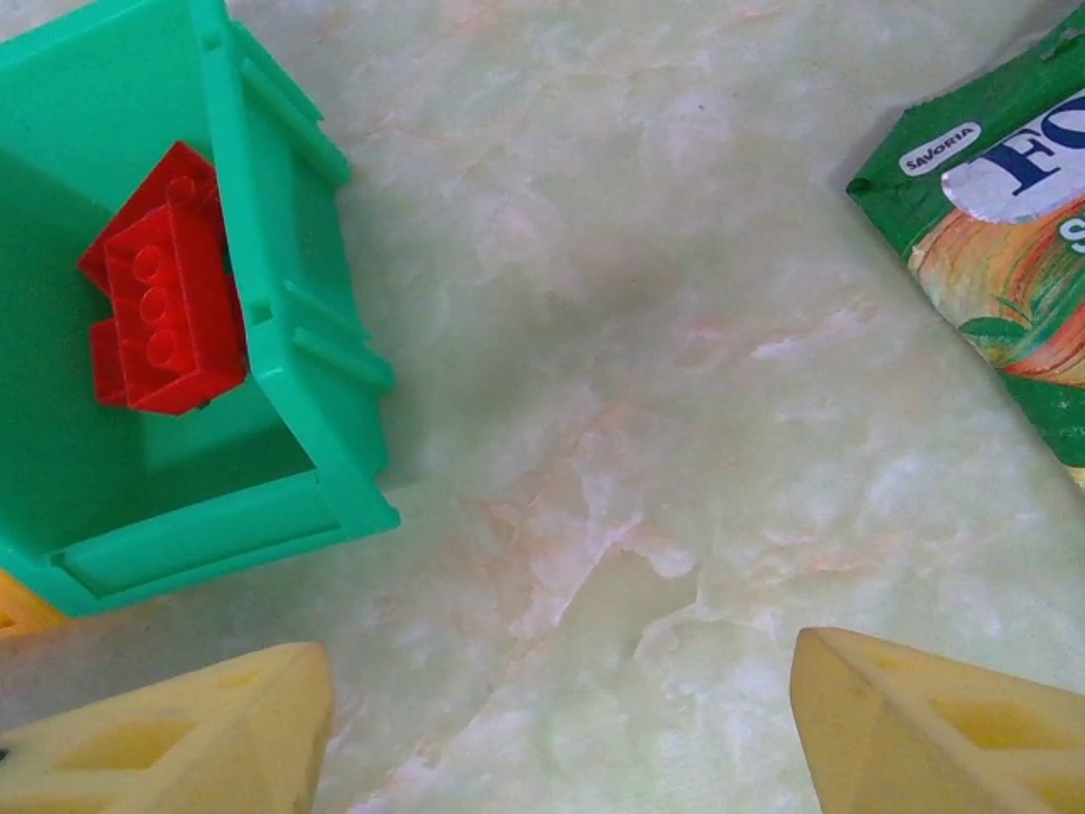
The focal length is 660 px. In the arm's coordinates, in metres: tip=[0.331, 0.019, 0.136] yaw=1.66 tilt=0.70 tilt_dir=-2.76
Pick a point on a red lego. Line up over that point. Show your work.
Red lego: at (166, 355)
Where the gripper would land: (651, 607)
Offset right in the picture: about -0.148 m
Offset up in the picture: about 0.083 m
Picture right, in the arm's axes = (cos(yaw), sin(yaw)) = (cos(1.66), sin(1.66)) = (-0.089, 0.996)
Picture up, in the arm's axes = (-sin(yaw), cos(yaw)) = (-0.996, -0.089)
Move = offset right * picture right + offset up * picture up = -0.148 * (-0.089, 0.996) + 0.083 * (-0.996, -0.089) = (-0.069, -0.155) m
Target = tip + move = (0.331, 0.019) + (-0.069, -0.155) = (0.262, -0.136) m
Length of the move = sqrt((-0.069)^2 + (-0.155)^2) = 0.170 m
Lined up before moving (within 0.02 m)? 0.170 >= 0.02, so no
